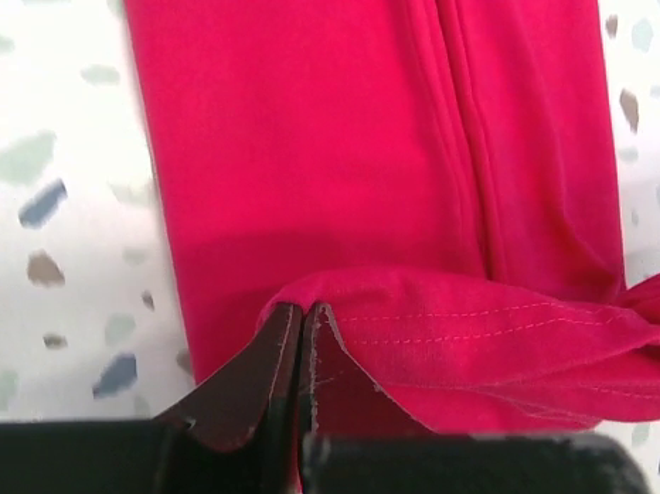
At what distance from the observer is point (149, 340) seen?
179mm

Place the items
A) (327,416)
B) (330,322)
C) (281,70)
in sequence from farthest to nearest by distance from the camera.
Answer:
(281,70)
(330,322)
(327,416)

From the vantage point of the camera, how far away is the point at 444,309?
16.9cm

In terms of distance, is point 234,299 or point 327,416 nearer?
point 327,416

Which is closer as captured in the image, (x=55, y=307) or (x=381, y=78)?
(x=55, y=307)

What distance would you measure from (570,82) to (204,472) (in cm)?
25.1

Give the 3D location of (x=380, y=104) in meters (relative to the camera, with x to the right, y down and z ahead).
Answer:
(0.019, -0.054, 0.207)

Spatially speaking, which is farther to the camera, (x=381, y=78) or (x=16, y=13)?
(x=381, y=78)

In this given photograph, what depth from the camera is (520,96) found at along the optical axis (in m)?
0.228

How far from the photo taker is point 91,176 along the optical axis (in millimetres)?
172

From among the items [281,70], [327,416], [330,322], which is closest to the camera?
[327,416]

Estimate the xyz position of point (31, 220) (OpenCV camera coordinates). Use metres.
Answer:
(-0.090, -0.008, 0.166)

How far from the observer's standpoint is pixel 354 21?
20.2cm

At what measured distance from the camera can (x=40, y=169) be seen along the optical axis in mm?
166

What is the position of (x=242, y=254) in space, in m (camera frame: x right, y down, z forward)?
(-0.029, 0.002, 0.187)

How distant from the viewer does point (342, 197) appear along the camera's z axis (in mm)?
201

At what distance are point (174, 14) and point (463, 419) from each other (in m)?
0.176

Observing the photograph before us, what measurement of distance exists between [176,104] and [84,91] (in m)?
0.028

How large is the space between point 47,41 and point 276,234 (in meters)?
0.094

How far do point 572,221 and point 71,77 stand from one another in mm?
206

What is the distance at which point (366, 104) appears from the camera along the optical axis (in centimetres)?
20.5

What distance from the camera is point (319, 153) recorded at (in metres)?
0.198

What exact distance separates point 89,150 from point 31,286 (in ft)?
0.147
